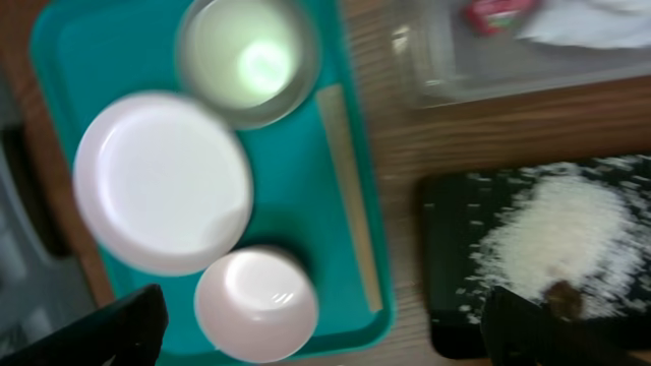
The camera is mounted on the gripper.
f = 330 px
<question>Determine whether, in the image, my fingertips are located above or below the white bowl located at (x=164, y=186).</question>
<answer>In the image, the fingertips are below the white bowl located at (x=164, y=186).</answer>
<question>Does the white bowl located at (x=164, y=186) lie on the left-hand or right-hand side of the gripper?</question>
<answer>Left!</answer>
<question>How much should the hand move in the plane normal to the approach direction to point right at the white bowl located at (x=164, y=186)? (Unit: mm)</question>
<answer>The alignment correction needed for the white bowl located at (x=164, y=186) in the gripper's frame is 166 millimetres to the left and 75 millimetres down.</answer>
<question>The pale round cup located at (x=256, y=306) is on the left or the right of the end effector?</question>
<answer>Left, I think.</answer>
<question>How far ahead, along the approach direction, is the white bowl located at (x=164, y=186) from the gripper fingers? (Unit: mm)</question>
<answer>It's 236 millimetres.</answer>
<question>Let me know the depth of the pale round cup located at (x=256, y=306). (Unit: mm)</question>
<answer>Estimated at 359 millimetres.</answer>
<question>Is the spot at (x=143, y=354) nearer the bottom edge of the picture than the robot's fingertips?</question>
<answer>Yes.</answer>
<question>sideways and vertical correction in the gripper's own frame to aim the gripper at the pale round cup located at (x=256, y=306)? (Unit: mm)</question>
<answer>Shift 73 millimetres to the left and 202 millimetres down.</answer>
